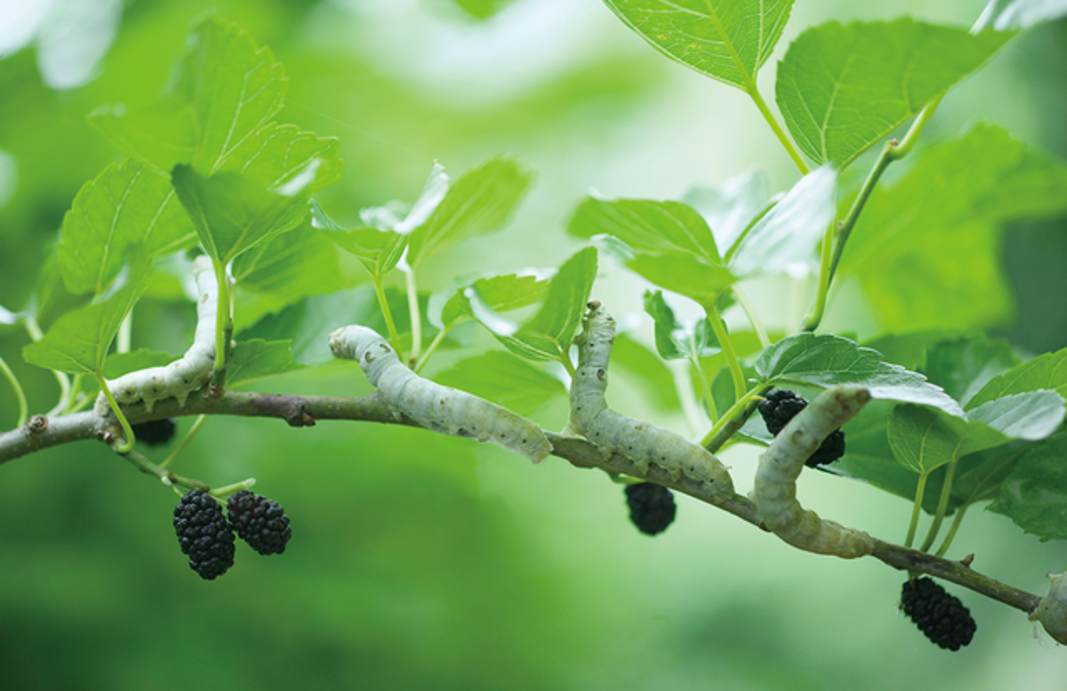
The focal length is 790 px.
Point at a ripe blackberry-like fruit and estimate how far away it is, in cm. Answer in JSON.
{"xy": [204, 534], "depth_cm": 19.9}
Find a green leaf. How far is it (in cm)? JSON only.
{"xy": [869, 80], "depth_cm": 18.5}
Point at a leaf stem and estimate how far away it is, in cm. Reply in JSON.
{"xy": [222, 326], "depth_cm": 20.8}
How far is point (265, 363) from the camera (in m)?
0.218
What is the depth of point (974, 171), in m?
0.292
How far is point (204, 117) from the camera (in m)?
0.175
